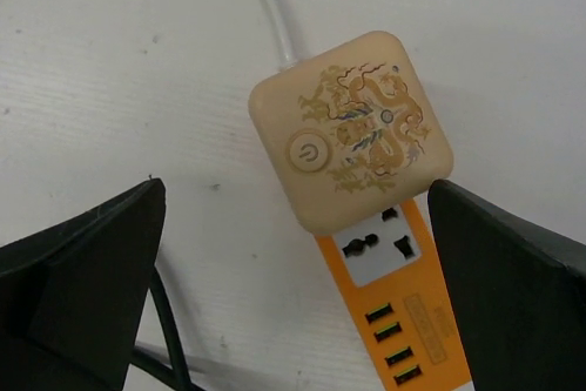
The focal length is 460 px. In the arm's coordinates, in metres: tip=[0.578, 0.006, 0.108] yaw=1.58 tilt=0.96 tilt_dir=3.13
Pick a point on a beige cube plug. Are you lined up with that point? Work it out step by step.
Beige cube plug: pixel (355, 142)
Going straight down, the gripper lands at: (296, 190)
Gap right in the picture: about 0.019 m
Gap up in the picture: about 0.016 m
Picture right, in the arm's axes = (cos(yaw), sin(yaw)) = (cos(1.58), sin(1.58)) = (-0.009, 1.000)
Picture up, in the arm's axes = (-sin(yaw), cos(yaw)) = (-1.000, -0.009)
Move = gap right * picture right + gap up * picture up = 0.019 * (-0.009, 1.000) + 0.016 * (-1.000, -0.009) = (-0.016, 0.019) m
New position = tip + move = (0.578, 0.006) + (-0.016, 0.019) = (0.562, 0.025) m
Distance to move = sqrt((-0.016)^2 + 0.019^2) = 0.025 m
Lined up (within 0.02 m)? 0.025 >= 0.02, so no
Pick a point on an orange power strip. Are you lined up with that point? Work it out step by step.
Orange power strip: pixel (402, 312)
Going straight down, the gripper lands at: (296, 190)
Gap right in the picture: about 0.049 m
Gap up in the picture: about -0.056 m
Picture right, in the arm's axes = (cos(yaw), sin(yaw)) = (cos(1.58), sin(1.58)) = (-0.009, 1.000)
Picture up, in the arm's axes = (-sin(yaw), cos(yaw)) = (-1.000, -0.009)
Move = gap right * picture right + gap up * picture up = 0.049 * (-0.009, 1.000) + (-0.056) * (-1.000, -0.009) = (0.056, 0.050) m
New position = tip + move = (0.578, 0.006) + (0.056, 0.050) = (0.634, 0.056) m
Distance to move = sqrt(0.056^2 + 0.050^2) = 0.075 m
Lined up (within 0.02 m)? 0.075 >= 0.02, so no
